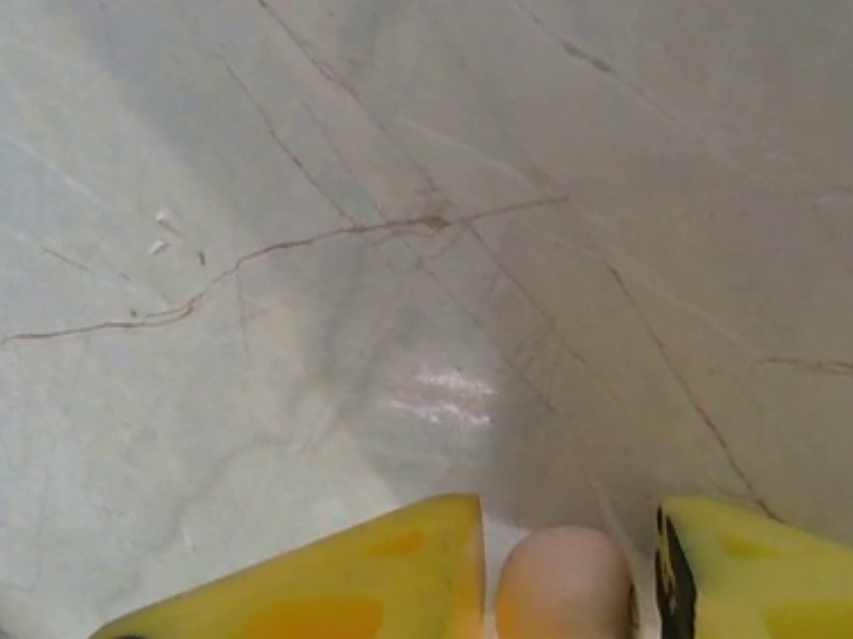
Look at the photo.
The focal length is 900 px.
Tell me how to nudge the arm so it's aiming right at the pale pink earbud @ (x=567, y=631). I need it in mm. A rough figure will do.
0 mm to the left and 4 mm down should do it.
